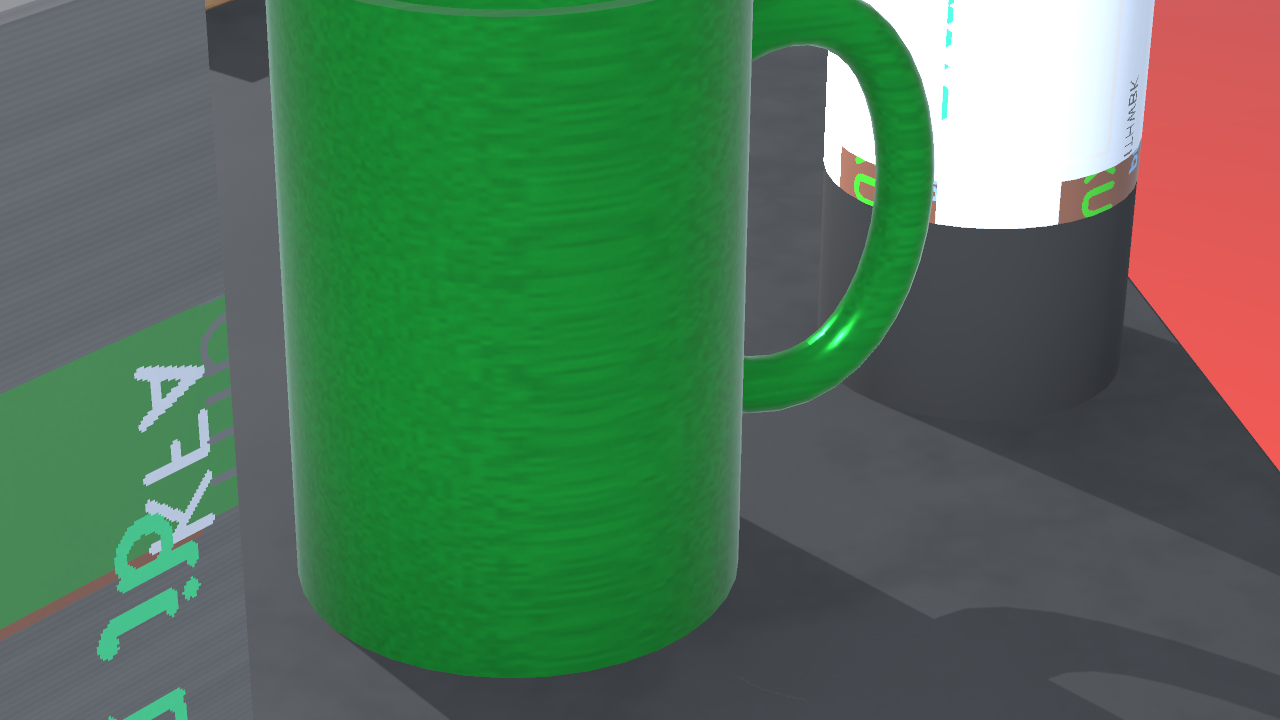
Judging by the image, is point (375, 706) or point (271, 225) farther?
point (271, 225)

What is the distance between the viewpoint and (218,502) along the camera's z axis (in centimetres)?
28.2

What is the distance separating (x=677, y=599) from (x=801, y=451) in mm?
69

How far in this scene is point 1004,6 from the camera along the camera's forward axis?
496 millimetres

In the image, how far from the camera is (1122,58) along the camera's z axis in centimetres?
51.0

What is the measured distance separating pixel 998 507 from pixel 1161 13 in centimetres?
297.6

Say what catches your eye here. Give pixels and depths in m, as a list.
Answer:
- mug [546,309]: 0.425 m

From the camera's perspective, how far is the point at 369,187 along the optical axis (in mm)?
422

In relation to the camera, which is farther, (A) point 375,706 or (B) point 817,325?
(B) point 817,325

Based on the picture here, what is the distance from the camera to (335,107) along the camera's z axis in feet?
1.38

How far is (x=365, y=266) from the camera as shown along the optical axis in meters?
0.43

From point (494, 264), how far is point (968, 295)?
0.428 feet

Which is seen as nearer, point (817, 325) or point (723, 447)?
point (723, 447)

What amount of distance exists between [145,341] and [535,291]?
160mm

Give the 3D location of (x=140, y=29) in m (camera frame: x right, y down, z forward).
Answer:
(-0.045, -0.030, 0.255)

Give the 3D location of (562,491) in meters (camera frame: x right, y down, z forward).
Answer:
(-0.012, 0.021, 0.440)

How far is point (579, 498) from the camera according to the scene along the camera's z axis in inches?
17.39

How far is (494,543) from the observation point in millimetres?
443
